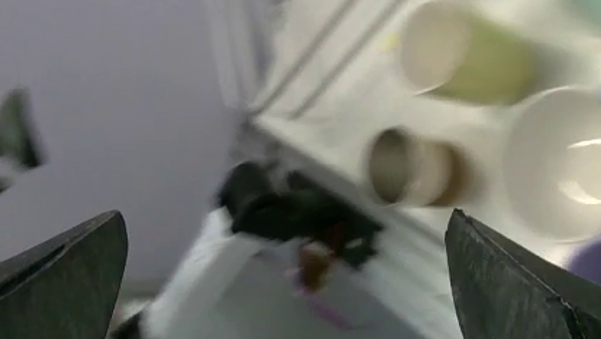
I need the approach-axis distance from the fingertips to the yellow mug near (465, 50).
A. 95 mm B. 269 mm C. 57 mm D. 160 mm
B
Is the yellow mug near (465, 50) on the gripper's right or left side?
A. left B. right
B
